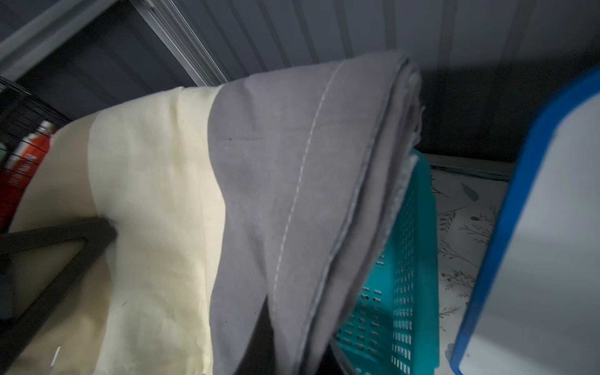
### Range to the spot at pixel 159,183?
13.9 cm

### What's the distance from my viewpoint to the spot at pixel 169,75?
42.3 cm

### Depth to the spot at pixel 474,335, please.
12.9 cm

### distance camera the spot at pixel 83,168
14.4 cm

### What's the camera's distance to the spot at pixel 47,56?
29.8 cm

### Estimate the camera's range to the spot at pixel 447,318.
24.1 cm

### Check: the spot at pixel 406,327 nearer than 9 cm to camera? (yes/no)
no

